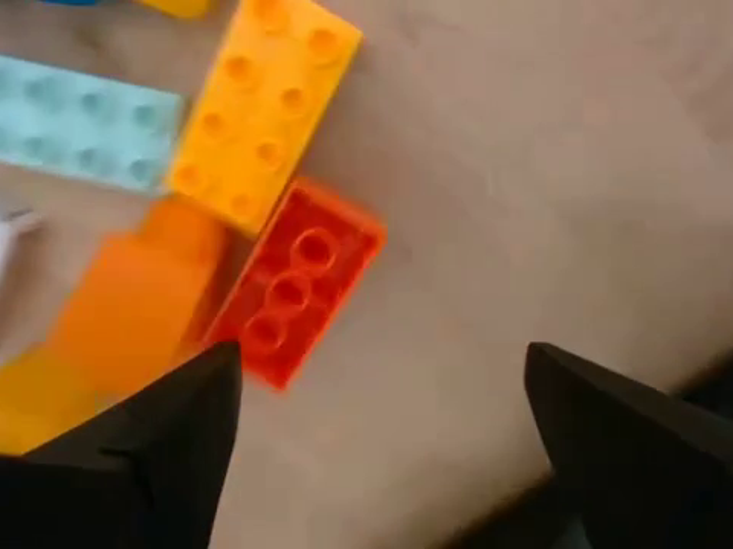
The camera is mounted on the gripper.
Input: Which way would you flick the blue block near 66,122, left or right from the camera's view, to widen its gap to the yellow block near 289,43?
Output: left
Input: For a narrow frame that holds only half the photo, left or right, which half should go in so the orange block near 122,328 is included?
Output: left
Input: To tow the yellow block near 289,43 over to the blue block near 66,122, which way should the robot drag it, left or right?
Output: left
